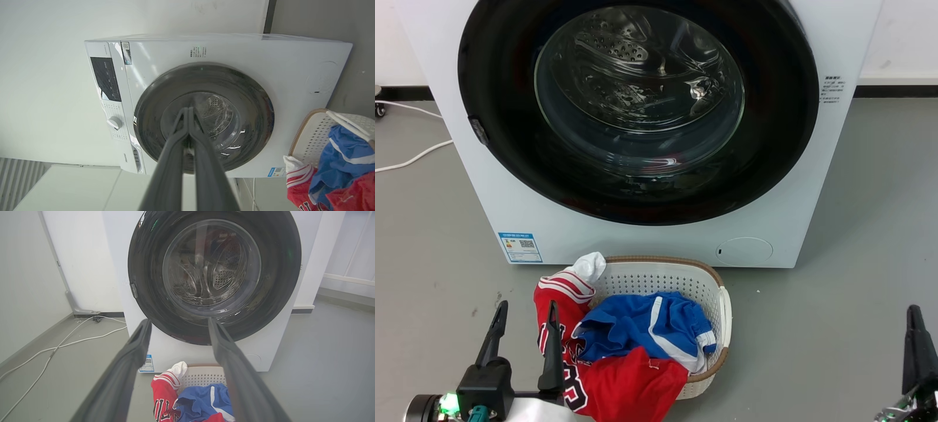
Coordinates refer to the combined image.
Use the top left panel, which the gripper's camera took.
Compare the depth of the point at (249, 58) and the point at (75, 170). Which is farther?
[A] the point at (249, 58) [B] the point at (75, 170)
[B] the point at (75, 170)

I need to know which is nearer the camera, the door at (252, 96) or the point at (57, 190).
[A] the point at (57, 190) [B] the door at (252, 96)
[B] the door at (252, 96)

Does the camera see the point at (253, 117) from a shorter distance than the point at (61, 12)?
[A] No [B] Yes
[B] Yes

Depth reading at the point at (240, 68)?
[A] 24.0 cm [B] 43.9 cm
[B] 43.9 cm

